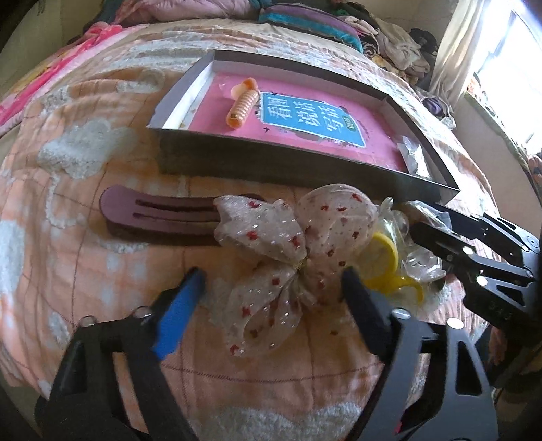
From the spotted bow @ column 292, row 245, how far is the orange spiral clip @ column 242, row 108, in millimetres? A rough figure will do.
140

Distance of the spotted bow @ column 292, row 245 from the lens, in millimetres? A rough figure will do.
101

Give me the depth of the orange spiral clip @ column 242, row 108. Use millimetres. A rough figure will do.
173

